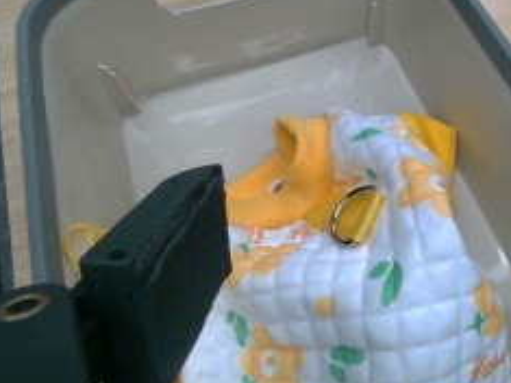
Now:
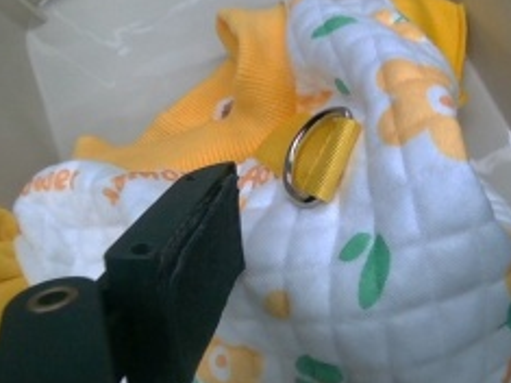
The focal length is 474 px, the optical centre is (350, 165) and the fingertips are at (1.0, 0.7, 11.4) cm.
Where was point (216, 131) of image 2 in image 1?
[270, 201]
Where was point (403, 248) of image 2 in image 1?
[411, 269]
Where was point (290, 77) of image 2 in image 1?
[331, 166]
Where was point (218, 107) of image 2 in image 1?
[271, 185]
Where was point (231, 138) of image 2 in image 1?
[282, 206]
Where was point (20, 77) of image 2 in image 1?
[119, 151]
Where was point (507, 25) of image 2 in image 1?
[484, 144]
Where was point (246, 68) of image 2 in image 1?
[301, 158]
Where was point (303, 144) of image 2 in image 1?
[344, 207]
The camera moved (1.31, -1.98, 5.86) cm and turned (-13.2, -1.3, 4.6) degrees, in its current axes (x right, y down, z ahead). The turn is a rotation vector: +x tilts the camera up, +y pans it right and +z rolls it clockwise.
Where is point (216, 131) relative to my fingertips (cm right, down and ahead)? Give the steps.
In image 1: (270, 201)
Lens distortion: small
Corrected for the turn = (270, 201) rotated by (13.2, 1.3, -4.6) degrees = (279, 97)
Shift in x = 279 − 216 = 63 px
Pixels from centre = 279 − 350 = -71 px
Depth = (focal length × move right − pixels from centre × move ahead) ÷ shift = (474 × 1.31 − (-71) × 5.86) ÷ 63 = (620.94 − (-416.06)) ÷ 63 = 1037 ÷ 63 = 16.5 cm
Right of the camera = (x − centre x) × depth ÷ focal length = (216 − 350) × 16.5 ÷ 474 = -4.7 cm
Down from the camera = (y − centre y) × depth ÷ focal length = (131 − 165) × 16.5 ÷ 474 = -1.2 cm
From the fingertips = (right, down, depth) − fingertips = (-4.7, -1.2, 16.5) − (1.0, 0.7, 11.4) = (-5.7, -1.9, 5.1) cm
Between the fingers? no
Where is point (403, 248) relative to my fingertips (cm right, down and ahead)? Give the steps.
In image 1: (411, 269)
Lens distortion: small
Corrected for the turn = (411, 269) rotated by (13.2, 1.3, -4.6) degrees = (424, 153)
Shift in y = 153 − 248 = -95 px
Pixels from centre = 153 − 165 = -12 px
Depth = (focal length × move down − pixels from centre × move ahead) ÷ shift = (474 × (-1.98) − (-12) × 5.86) ÷ (-95) = (-938.52 − (-70.32)) ÷ (-95) = -868.2 ÷ (-95) = 9.1 cm
Right of the camera = (x − centre x) × depth ÷ focal length = (403 − 350) × 9.1 ÷ 474 = 1.0 cm
Down from the camera = (y − centre y) × depth ÷ focal length = (248 − 165) × 9.1 ÷ 474 = 1.6 cm
From the fingertips = (right, down, depth) − fingertips = (1.0, 1.6, 9.1) − (1.0, 0.7, 11.4) = (0.0, 0.9, -2.3) cm
Between the fingers? yes
